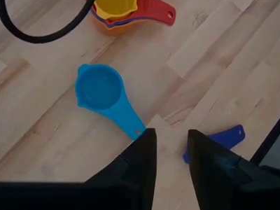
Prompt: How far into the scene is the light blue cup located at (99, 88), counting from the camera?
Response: roughly 36.8 cm

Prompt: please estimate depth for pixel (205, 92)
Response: roughly 41.6 cm

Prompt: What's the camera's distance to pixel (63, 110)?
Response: roughly 38.1 cm

